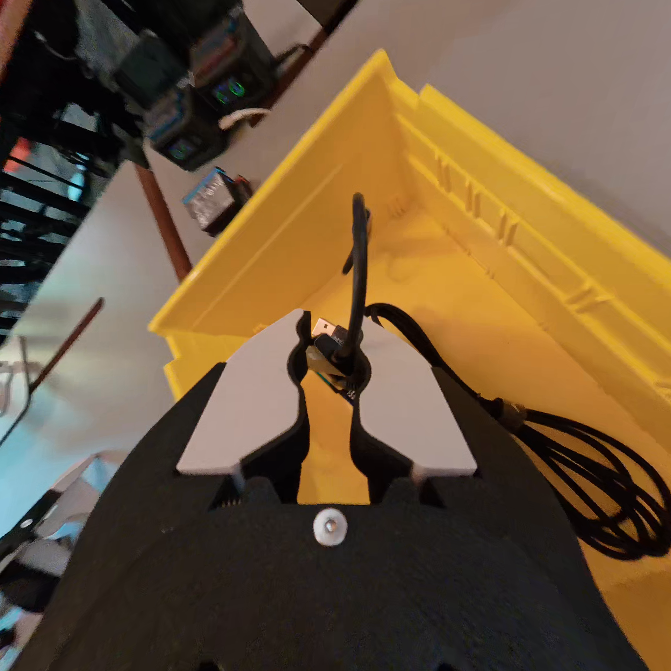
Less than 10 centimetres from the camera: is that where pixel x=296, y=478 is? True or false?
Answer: False
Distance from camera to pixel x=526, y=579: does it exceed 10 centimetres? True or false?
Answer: False
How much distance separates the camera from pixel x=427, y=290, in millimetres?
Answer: 212 millimetres
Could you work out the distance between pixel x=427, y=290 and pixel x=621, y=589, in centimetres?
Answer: 20.0 centimetres
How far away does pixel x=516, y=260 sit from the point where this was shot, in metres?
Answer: 0.146 metres
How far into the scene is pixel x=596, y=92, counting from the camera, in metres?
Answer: 0.179 metres
